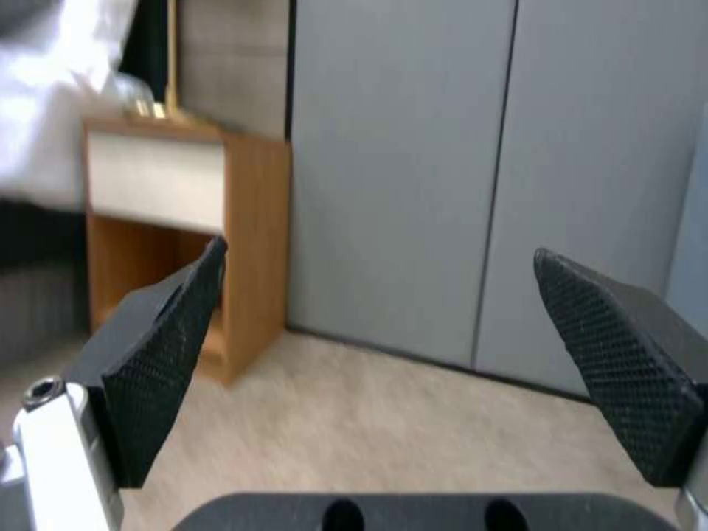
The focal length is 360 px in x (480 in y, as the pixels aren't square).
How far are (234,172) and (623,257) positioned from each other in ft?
2.911

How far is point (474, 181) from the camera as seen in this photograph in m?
0.898

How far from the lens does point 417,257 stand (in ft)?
3.163

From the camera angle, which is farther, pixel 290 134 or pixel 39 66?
pixel 290 134

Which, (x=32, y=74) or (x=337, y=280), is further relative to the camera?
(x=337, y=280)

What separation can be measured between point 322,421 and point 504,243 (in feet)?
1.794

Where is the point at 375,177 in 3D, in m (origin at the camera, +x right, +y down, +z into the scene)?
(0.052, -0.181, 0.959)

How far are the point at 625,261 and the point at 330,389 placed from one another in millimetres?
722

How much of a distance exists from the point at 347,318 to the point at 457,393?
13.32 inches

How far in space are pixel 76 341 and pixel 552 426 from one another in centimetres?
117.0

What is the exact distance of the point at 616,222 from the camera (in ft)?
2.708

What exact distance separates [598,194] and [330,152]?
2.156 feet

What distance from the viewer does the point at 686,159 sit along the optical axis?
0.773 m

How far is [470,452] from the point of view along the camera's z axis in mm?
705

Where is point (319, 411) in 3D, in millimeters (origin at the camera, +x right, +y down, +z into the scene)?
(-76, 231, 772)

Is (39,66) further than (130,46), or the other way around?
(130,46)

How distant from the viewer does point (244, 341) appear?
2.821 ft

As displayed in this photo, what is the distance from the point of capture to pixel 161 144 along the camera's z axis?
75.2cm

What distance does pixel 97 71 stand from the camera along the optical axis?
0.827 m

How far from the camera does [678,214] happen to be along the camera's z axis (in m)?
0.789

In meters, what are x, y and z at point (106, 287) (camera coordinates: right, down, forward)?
(-0.630, 0.036, 0.908)
